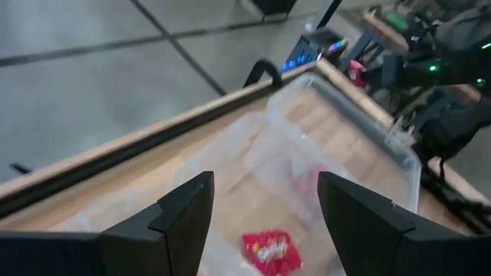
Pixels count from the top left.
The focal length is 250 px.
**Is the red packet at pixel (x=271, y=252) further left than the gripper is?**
No

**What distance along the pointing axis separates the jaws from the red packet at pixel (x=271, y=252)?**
0.208 meters

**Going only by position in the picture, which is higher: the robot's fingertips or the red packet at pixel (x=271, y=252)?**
The robot's fingertips

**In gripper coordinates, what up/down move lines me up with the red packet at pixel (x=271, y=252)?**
0.242 meters down

